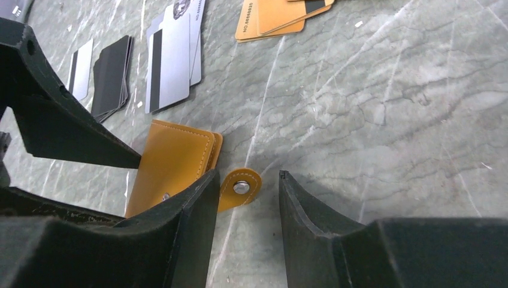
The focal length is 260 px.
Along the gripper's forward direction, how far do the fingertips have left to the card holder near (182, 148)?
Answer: 29 millimetres.
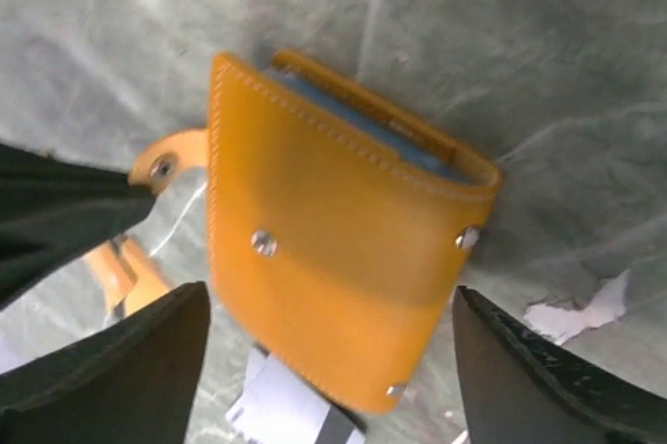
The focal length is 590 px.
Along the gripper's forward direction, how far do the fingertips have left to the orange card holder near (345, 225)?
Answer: 17 millimetres.
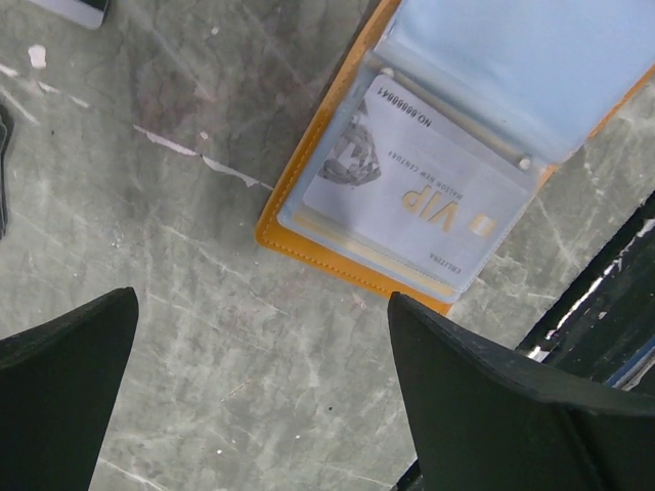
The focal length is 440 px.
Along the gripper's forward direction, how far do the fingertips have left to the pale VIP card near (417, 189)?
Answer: 48 millimetres.
